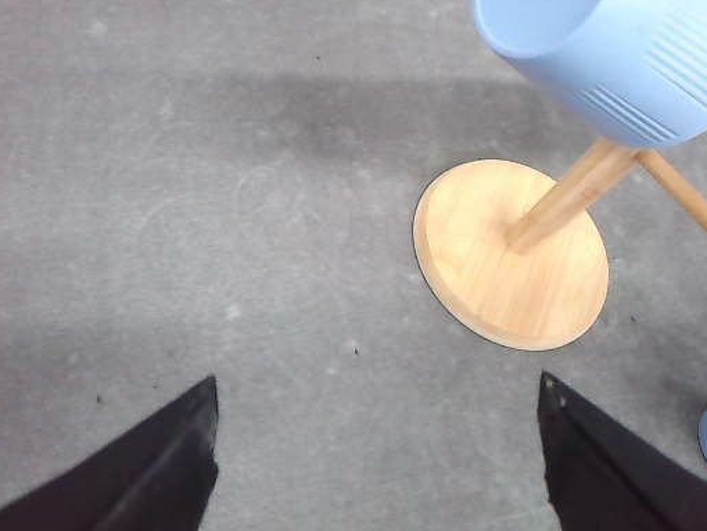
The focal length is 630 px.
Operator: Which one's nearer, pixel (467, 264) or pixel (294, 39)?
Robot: Pixel (467, 264).
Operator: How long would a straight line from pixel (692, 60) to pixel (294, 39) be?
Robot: 13.6 inches.
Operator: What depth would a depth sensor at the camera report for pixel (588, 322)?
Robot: 17.5 inches.
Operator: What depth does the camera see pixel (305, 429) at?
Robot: 14.6 inches.
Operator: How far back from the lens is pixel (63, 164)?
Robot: 16.0 inches.
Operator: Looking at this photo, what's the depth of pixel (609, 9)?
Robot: 7.9 inches.
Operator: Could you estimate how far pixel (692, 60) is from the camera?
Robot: 9.1 inches.
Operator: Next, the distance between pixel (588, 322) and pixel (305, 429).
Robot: 8.5 inches.
